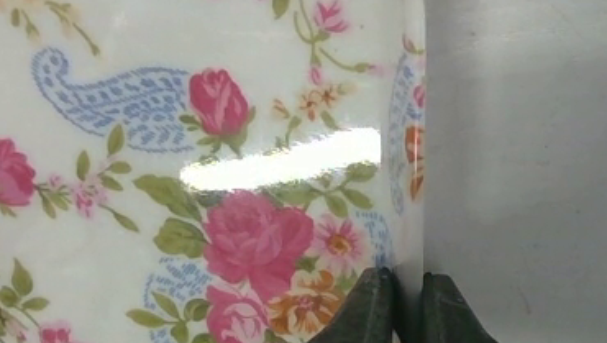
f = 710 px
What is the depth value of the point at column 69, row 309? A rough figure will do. 18 centimeters
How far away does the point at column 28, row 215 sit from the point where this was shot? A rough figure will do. 17 centimeters
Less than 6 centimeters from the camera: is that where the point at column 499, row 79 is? nope
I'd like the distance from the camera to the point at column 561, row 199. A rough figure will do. 13 centimeters
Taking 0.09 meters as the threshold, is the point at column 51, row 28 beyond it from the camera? yep
